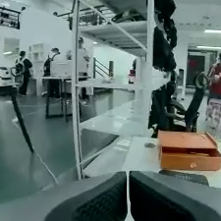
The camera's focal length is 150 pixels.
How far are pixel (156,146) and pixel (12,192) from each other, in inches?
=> ~42.3 inches
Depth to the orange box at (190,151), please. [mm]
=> ~593 millimetres
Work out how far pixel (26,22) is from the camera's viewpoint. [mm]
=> ~4856 millimetres
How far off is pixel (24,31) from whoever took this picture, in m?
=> ~4.925 metres
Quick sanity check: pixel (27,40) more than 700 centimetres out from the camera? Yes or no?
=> no
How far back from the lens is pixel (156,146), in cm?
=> ~69.6 centimetres
